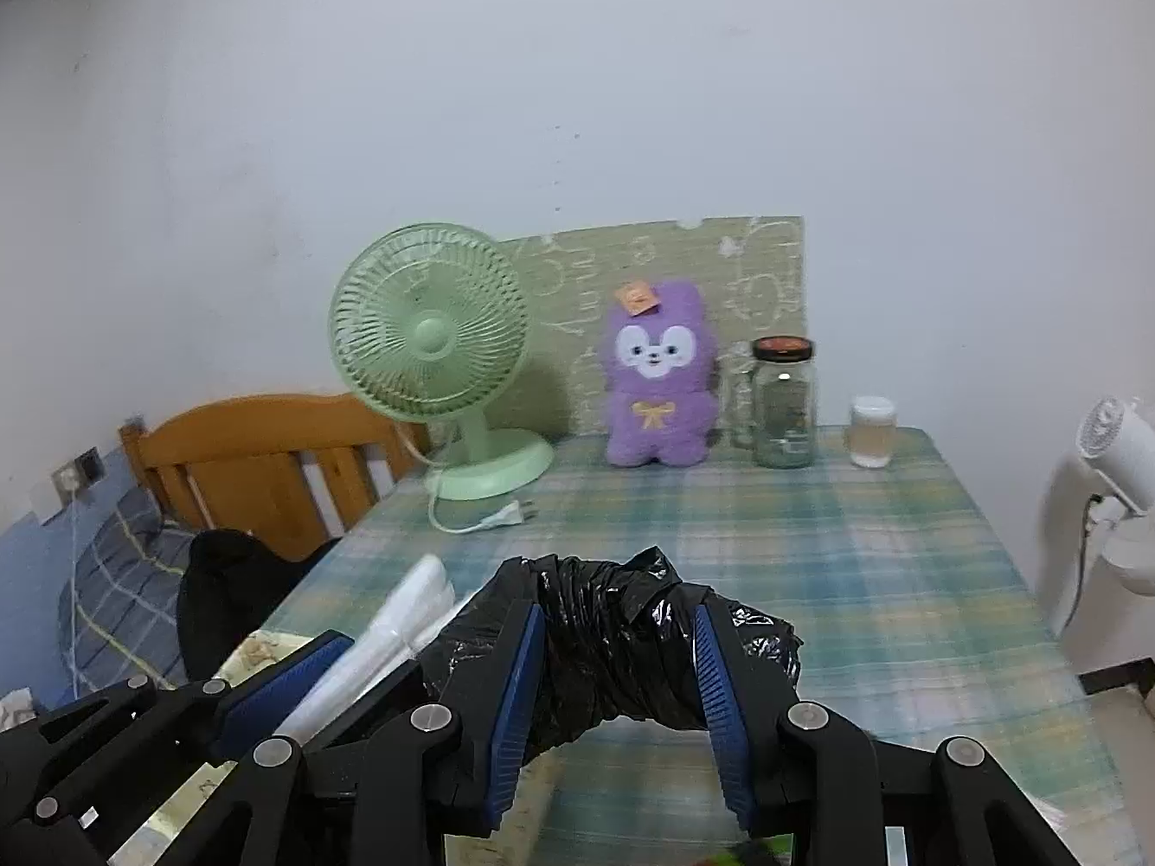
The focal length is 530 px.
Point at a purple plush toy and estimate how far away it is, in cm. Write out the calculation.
Pixel: (662, 411)
Edges: (657, 284), (662, 461)
Apparent size = √((662 − 657)² + (461 − 284)²) = 177 px
Real size ≈ 21.7 cm
Distance = focal length × real size / apparent size = 530 × 21.7 / 177 = 65.0 cm
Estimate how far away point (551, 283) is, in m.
0.661
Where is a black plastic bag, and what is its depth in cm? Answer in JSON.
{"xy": [619, 625], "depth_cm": 12.7}
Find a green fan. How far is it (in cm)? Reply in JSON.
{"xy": [431, 313], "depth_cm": 48.6}
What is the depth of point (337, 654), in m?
0.135
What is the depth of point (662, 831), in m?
0.249
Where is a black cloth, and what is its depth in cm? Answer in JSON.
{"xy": [234, 582], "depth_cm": 73.5}
